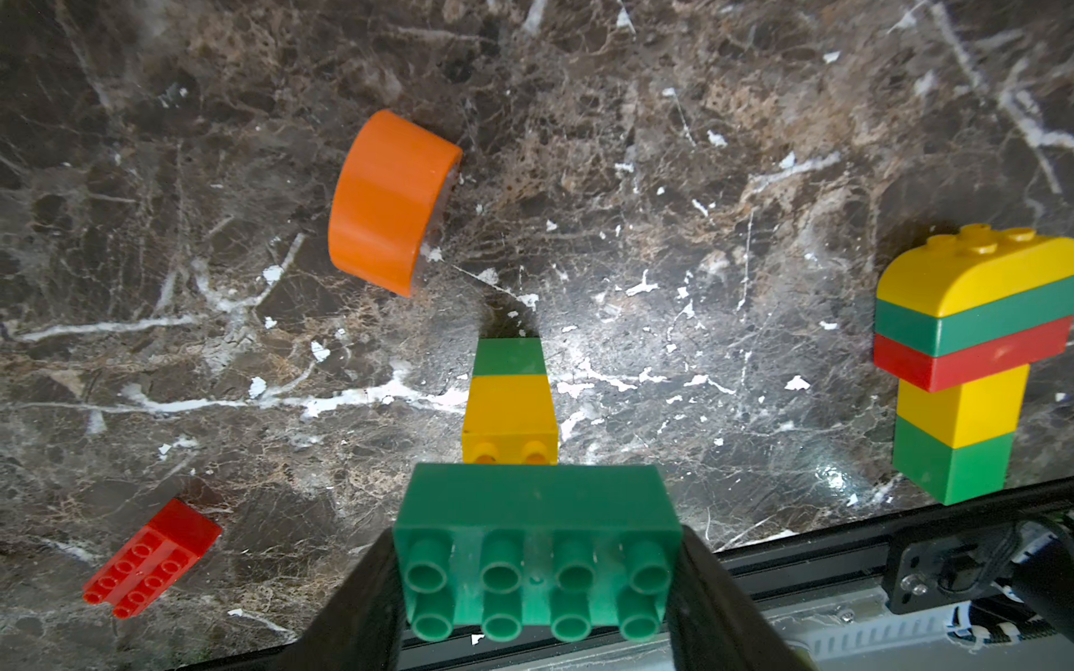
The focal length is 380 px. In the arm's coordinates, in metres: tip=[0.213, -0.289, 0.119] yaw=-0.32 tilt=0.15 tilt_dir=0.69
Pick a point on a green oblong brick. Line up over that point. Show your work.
Green oblong brick: pixel (534, 546)
Going straight down, the gripper lands at: (532, 549)
Error right in the image ≈ -0.001 m
Error up in the image ≈ 0.012 m
Image right, in the arm's axes = (cos(yaw), sin(yaw)) = (cos(-0.32), sin(-0.32)) = (0.949, -0.315)
Image up, in the arm's axes = (-sin(yaw), cos(yaw)) = (0.315, 0.949)
Move = error right · image right + error up · image up = -0.001 · (0.949, -0.315) + 0.012 · (0.315, 0.949) = (0.003, 0.012) m
Goal = tip + move = (0.213, -0.289) + (0.003, 0.012) = (0.216, -0.277) m
Distance to move = √(0.003² + 0.012²) = 0.012 m
Lined up before moving (within 0.02 m)? 0.012 < 0.02, so yes
